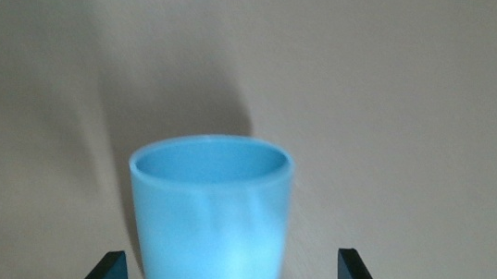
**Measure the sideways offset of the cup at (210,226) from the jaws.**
The side offset from the fingertips to the cup at (210,226) works out to 0.9 centimeters to the left.

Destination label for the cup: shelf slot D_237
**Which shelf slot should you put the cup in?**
Shelf slot D_237

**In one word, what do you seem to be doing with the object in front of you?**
Grasping

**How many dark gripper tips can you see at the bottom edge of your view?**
There are two dark gripper tips.

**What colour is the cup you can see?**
Light blue

